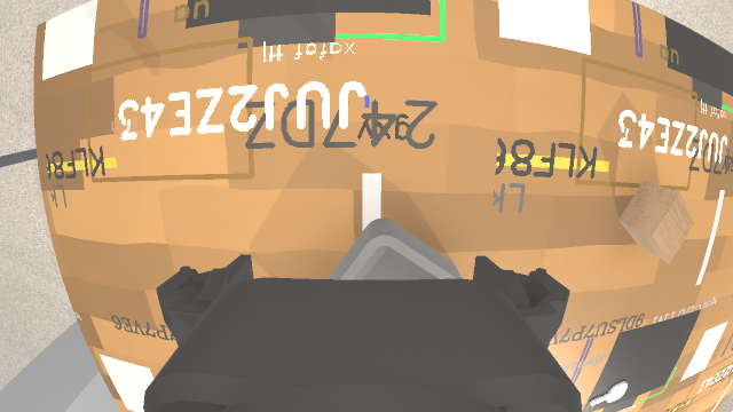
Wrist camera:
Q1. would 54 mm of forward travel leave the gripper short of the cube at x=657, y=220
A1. No.

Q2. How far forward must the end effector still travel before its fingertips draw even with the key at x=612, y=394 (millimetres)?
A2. Estimated 68 mm.

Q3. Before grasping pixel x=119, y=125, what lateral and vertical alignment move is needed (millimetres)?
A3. 177 mm to the left and 75 mm up, then it's aligned.

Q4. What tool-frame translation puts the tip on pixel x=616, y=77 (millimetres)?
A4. 183 mm to the right, 111 mm up and 62 mm forward in the hand's frame.

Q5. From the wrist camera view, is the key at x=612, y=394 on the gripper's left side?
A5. No.

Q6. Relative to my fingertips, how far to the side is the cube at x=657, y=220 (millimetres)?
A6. Roughly 207 mm to the right for the cube at x=657, y=220.

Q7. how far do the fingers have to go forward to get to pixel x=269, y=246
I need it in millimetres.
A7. About 67 mm.

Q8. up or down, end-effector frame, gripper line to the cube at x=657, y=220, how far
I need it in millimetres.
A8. The cube at x=657, y=220 is 12 mm up.

